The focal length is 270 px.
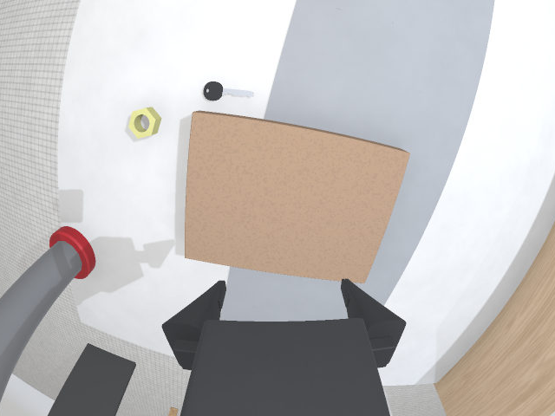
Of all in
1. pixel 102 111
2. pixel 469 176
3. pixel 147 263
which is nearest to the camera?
pixel 102 111

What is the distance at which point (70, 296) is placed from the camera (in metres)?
1.44

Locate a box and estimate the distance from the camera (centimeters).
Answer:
(287,197), 29.2 centimeters

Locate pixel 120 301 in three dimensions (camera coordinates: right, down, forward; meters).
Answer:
(-0.272, 0.160, 0.398)

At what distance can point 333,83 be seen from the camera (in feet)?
0.88

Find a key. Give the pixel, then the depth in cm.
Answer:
(219, 91), 27.0 cm

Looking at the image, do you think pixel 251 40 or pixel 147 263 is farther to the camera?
pixel 147 263

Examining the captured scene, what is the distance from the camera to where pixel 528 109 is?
0.26m

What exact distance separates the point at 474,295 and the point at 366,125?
384mm

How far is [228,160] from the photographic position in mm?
276

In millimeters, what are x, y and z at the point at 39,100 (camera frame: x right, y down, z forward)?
(-1217, -545, 941)

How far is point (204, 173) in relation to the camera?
28.2 centimetres

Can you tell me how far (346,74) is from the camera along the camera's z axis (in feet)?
0.86

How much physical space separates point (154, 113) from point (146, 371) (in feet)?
7.28

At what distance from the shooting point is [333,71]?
26.3cm

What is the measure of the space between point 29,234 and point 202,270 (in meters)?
1.76

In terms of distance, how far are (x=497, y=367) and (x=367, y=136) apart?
1.805 feet

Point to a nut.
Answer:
(137, 122)

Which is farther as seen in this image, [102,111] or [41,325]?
[41,325]

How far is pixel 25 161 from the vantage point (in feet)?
3.49
